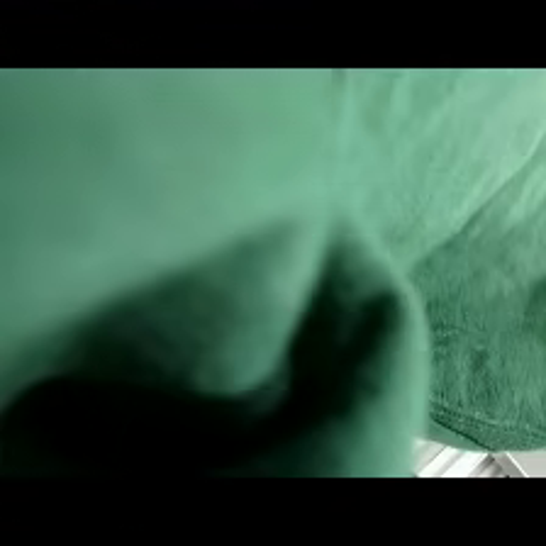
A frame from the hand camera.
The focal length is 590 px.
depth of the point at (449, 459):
0.439m.
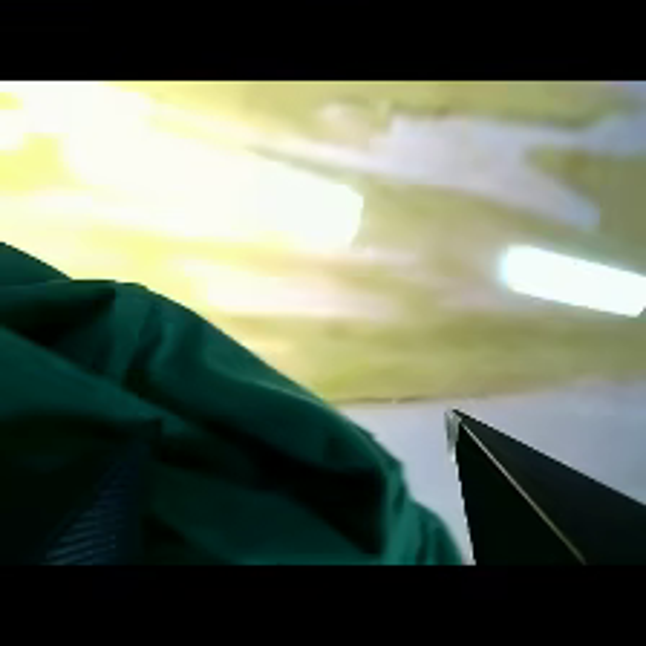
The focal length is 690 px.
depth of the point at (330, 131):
0.278m.
